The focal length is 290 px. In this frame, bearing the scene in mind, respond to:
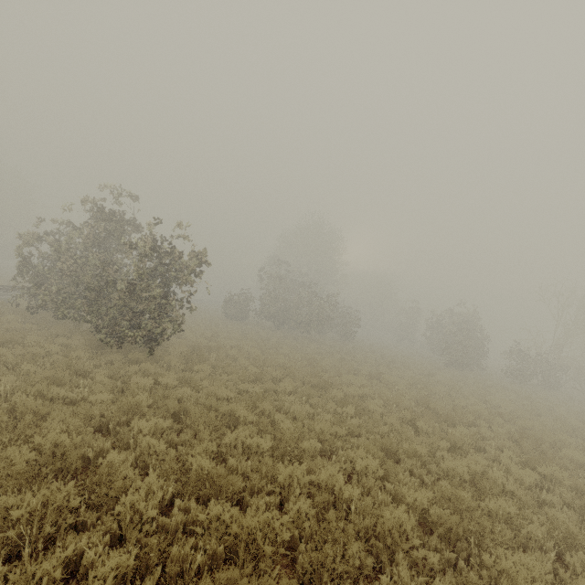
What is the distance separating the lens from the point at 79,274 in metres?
13.2

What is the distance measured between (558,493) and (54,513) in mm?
10450

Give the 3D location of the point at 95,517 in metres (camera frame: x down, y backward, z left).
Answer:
(3.08, -4.00, 2.69)

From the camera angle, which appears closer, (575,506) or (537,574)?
(537,574)

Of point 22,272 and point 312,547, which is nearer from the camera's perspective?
point 312,547

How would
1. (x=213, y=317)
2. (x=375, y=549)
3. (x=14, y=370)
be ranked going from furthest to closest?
1. (x=213, y=317)
2. (x=14, y=370)
3. (x=375, y=549)

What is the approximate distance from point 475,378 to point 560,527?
66.8 feet

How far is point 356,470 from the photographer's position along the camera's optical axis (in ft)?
21.4

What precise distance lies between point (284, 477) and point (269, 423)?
267 centimetres

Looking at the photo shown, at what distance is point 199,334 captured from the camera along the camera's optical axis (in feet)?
61.7

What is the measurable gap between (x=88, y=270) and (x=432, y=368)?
81.9 ft

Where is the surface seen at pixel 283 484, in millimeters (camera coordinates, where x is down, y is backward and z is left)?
(3680, -5594, 166)

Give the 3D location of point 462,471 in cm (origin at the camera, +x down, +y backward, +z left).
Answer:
(422, -690, -402)

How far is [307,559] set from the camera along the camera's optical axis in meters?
3.96

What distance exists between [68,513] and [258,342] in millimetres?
16206

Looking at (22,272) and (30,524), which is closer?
(30,524)

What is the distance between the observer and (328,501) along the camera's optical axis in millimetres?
5223

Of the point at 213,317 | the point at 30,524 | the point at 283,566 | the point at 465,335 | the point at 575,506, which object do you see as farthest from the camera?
the point at 213,317

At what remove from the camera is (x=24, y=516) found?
3.50 meters

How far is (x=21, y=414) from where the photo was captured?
5738mm

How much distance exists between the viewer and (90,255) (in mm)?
12711

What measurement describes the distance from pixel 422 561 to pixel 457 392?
14.4 metres

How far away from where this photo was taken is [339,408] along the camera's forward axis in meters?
9.65
